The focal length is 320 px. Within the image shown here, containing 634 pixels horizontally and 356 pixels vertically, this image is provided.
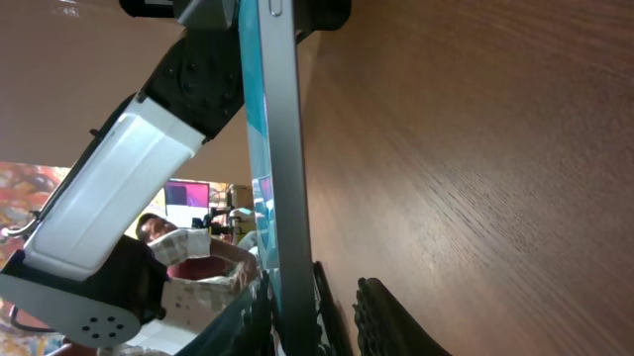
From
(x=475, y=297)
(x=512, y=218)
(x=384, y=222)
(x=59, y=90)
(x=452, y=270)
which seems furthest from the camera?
(x=59, y=90)

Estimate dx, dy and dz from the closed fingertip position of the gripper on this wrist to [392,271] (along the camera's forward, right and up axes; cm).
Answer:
(31.8, 10.1, -8.7)

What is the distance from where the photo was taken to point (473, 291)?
290 mm

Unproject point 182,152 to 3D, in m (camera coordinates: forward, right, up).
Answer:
(0.243, -0.099, 0.018)

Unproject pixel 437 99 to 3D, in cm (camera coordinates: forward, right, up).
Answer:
(35.4, 13.6, 8.6)

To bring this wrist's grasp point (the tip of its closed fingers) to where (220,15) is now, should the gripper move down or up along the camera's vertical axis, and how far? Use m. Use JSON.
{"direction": "up", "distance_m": 0.093}

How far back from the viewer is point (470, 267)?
0.295m

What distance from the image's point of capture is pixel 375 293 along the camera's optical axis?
0.080m

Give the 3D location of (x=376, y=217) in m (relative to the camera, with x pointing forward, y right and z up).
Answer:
(0.460, 0.090, -0.057)

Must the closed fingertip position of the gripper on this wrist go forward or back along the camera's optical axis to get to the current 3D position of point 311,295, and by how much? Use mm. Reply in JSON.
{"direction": "back", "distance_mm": 27}

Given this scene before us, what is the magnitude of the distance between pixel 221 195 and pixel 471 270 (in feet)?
8.386

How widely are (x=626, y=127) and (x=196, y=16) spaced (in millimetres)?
244

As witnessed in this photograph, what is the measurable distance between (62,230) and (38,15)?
651mm

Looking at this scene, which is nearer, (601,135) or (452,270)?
(601,135)

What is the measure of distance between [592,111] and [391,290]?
0.290m

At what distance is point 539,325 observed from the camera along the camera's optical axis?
9.15 inches

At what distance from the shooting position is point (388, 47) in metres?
0.460

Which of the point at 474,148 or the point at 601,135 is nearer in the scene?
the point at 601,135

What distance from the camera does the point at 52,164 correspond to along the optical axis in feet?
2.594

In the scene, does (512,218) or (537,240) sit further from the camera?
(512,218)

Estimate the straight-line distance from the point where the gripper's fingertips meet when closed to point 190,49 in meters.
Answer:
0.179

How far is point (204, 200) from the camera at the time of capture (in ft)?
8.646

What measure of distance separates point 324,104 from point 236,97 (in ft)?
1.642

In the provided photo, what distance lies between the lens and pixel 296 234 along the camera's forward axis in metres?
0.068

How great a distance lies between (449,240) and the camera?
32.3cm

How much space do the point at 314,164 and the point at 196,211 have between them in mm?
2134

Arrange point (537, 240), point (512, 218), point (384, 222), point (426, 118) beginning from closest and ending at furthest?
point (537, 240) < point (512, 218) < point (426, 118) < point (384, 222)
